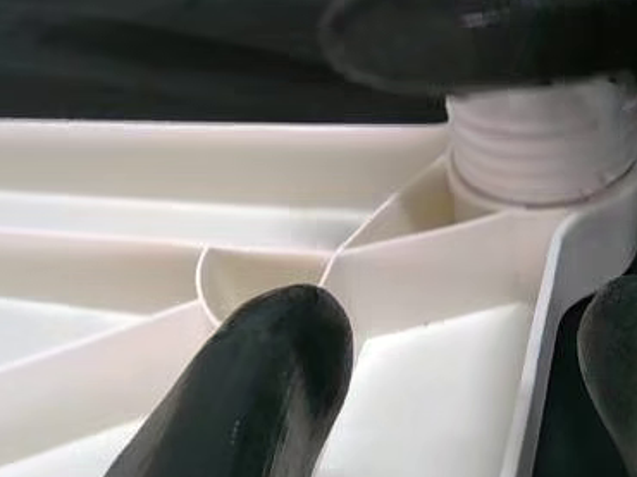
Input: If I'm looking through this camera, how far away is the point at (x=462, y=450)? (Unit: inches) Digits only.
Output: 6.2
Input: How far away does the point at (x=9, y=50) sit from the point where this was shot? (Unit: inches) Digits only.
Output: 15.3
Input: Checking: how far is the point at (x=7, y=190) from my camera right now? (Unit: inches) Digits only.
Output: 11.5
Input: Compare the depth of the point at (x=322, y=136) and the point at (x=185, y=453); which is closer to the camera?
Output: point at (x=185, y=453)
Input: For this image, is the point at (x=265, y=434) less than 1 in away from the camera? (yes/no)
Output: No.
